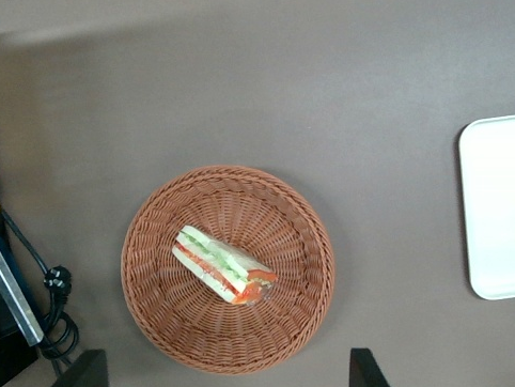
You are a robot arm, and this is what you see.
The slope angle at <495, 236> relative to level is 1 degree.
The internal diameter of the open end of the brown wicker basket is 10.4 in.
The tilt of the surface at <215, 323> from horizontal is 9 degrees.
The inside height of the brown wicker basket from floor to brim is 2.1 in.
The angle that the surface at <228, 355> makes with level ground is 49 degrees.
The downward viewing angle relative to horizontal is 85 degrees.
